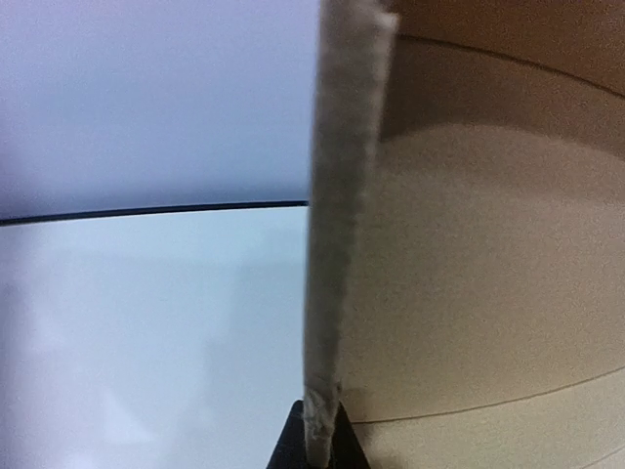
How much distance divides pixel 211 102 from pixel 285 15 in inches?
6.21

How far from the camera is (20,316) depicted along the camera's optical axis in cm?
27.4

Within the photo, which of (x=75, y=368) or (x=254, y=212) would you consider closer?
(x=75, y=368)

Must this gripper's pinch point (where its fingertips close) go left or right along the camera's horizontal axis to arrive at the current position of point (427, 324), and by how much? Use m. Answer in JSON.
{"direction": "right", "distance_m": 0.047}

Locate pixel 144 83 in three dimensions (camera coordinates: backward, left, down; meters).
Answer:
(-0.369, 0.207, -0.196)

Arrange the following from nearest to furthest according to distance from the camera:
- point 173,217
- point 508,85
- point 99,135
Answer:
point 508,85, point 99,135, point 173,217

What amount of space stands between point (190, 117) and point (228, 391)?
0.354 m

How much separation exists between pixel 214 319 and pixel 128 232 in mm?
185

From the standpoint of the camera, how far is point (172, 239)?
0.439 meters

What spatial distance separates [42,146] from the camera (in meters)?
0.350

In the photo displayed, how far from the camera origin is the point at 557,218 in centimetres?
9.8

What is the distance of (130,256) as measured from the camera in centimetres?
39.4

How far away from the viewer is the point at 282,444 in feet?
0.220

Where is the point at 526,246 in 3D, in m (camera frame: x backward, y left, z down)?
(-0.104, -0.081, 0.004)

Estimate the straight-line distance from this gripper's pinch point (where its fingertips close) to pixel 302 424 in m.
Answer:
0.019

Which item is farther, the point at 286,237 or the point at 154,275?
the point at 286,237

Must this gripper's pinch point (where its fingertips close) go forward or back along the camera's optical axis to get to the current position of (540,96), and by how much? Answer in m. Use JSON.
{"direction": "back", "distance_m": 0.020}

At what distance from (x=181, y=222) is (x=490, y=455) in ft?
1.514

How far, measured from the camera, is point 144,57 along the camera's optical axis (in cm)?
34.5

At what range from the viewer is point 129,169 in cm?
44.0

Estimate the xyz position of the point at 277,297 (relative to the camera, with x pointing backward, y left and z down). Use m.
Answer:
(-0.420, 0.034, 0.079)

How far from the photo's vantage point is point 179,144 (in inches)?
17.76

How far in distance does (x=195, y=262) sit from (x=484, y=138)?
396 millimetres

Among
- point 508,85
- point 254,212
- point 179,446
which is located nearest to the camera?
point 508,85

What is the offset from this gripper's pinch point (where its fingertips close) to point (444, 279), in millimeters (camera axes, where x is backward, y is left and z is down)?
(-20, -48, -38)

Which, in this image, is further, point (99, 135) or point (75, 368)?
point (99, 135)

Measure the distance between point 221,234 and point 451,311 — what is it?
399 mm
